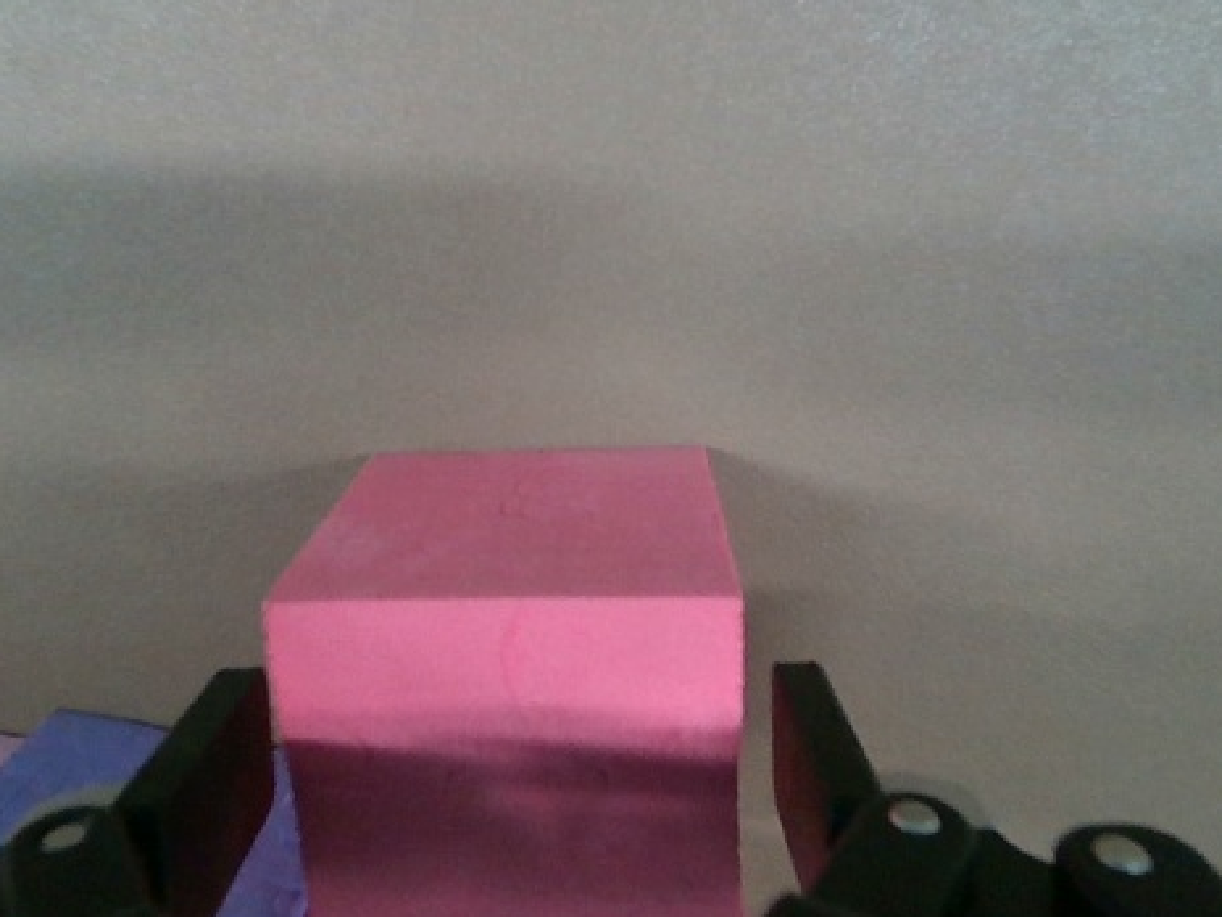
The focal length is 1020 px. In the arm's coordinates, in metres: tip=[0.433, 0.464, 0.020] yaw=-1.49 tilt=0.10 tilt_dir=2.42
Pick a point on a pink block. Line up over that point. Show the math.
Pink block: pixel (509, 725)
Where the gripper would land: (523, 691)
Gap right in the image ≈ 0.003 m
Gap up in the image ≈ 0.018 m (as if seen from straight overhead; perspective puts the point's pixel below the landing spot)
Image right, in the arm's axes = (cos(yaw), sin(yaw)) = (cos(-1.49), sin(-1.49)) = (0.081, -0.997)
Image up, in the arm's axes = (-sin(yaw), cos(yaw)) = (0.997, 0.081)
Move = gap right × image right + gap up × image up = 0.003 × (0.081, -0.997) + 0.018 × (0.997, 0.081) = (0.018, -0.002) m
Target = tip + move = (0.433, 0.464) + (0.018, -0.002) = (0.451, 0.462) m
Distance to move = √(0.018² + (-0.002)²) = 0.018 m
Lined up already (within 0.02 m)? 0.018 < 0.02, so yes
